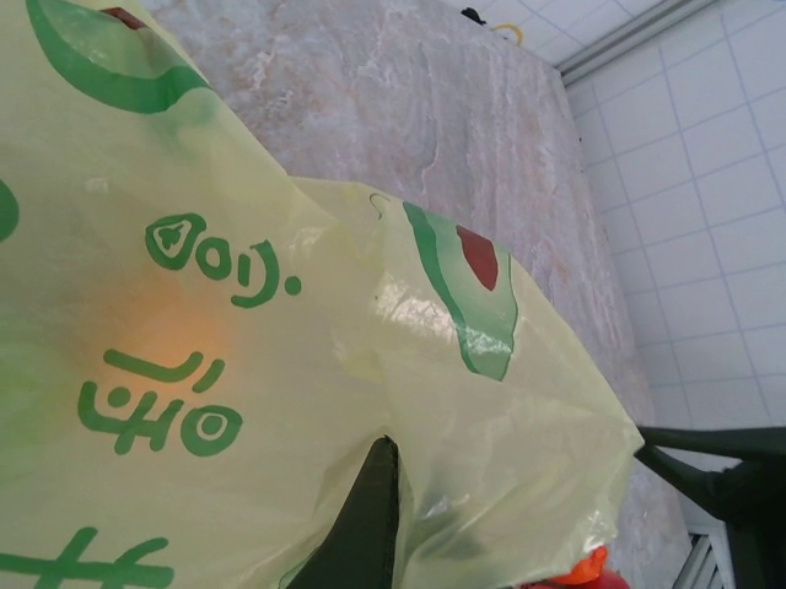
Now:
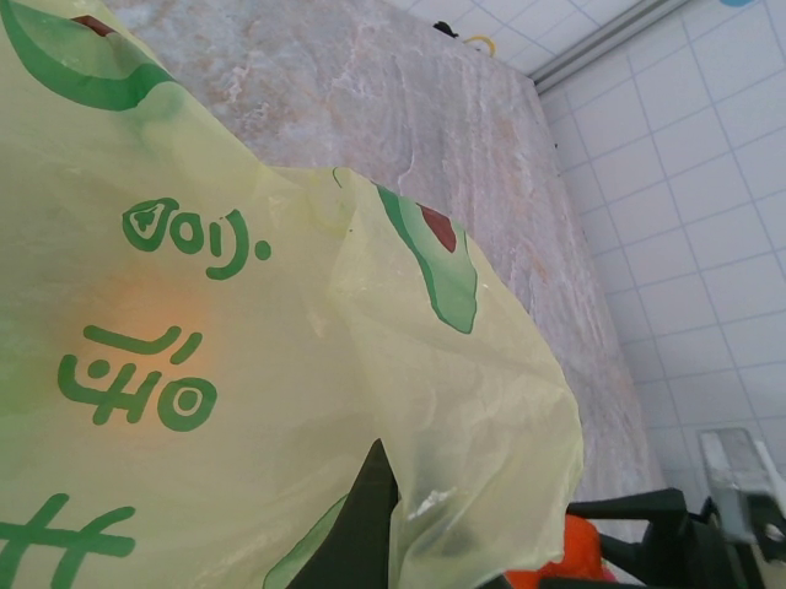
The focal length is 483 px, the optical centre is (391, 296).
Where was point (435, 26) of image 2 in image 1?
[463, 12]
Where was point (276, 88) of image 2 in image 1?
[301, 76]
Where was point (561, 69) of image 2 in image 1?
[590, 61]
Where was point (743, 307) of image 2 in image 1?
[767, 314]
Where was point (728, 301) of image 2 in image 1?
[752, 307]
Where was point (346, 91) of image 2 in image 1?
[372, 79]
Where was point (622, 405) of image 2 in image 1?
[636, 409]
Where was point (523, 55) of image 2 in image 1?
[551, 45]
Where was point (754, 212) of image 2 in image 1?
[785, 217]
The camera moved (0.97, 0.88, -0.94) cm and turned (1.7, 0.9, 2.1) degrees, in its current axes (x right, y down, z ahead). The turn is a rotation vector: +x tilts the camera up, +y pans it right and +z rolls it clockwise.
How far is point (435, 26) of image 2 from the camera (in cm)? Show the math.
Match in image 1: (463, 12)
Lens distortion: small
Corrected for the turn = (463, 12) rotated by (-1.7, -0.9, -2.1) degrees = (444, 29)
Parallax in x = 444 - 435 = 9 px, too small to triangulate
Estimated depth ≈ 60.2 cm
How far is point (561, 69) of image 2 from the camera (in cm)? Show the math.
Match in image 1: (590, 61)
Lens distortion: small
Corrected for the turn = (590, 61) rotated by (-1.7, -0.9, -2.1) degrees = (570, 73)
Parallax in x = 570 - 561 = 9 px, too small to triangulate
Estimated depth ≈ 74.6 cm
